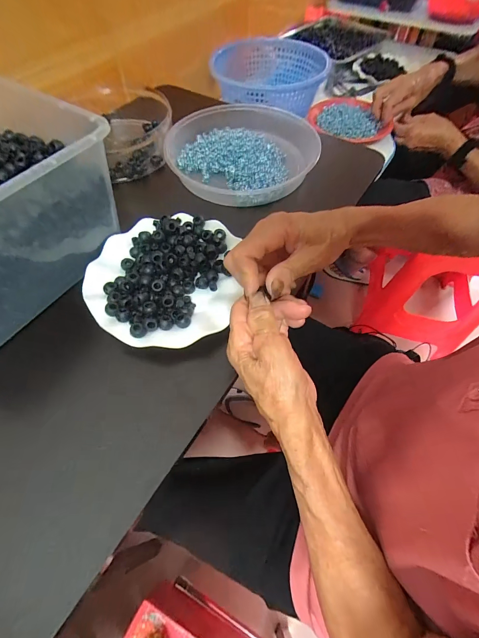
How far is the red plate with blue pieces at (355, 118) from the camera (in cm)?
65.6
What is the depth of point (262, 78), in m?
0.642
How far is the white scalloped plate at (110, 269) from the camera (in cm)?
34.4
